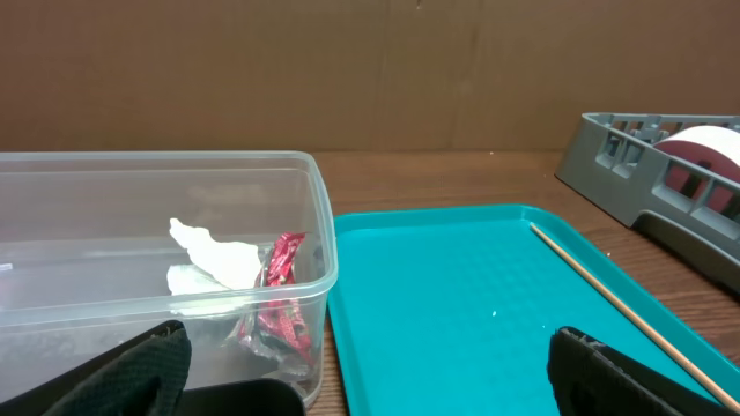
Q1. Figure out whether the spot at pixel column 192, row 213 or the spot at pixel column 316, row 207 is nearer the camera. Reply in plain English.
A1. The closer one is the spot at pixel column 316, row 207.

Q2. How long would a straight line from the spot at pixel column 192, row 213 to the spot at pixel column 224, row 42 be? Reply in plain English.
A2. Best guess: 10.8 inches.

Q3. The spot at pixel column 391, row 220 is how far from the camera? Reply in plain English.
A3. Close to 17.1 inches.

Q4. Looking at this photo, what's the depth of the spot at pixel column 501, row 87? Reply in plain English.
A4. That's 24.1 inches.

Q5. Say how far the spot at pixel column 58, row 163 is from the spot at pixel column 433, row 42. Reply in plain English.
A5. Approximately 18.6 inches.

Q6. Distance between the spot at pixel column 316, row 207 and the spot at pixel column 391, row 220 please
Reply in plain English.
A6. Close to 7.1 inches.

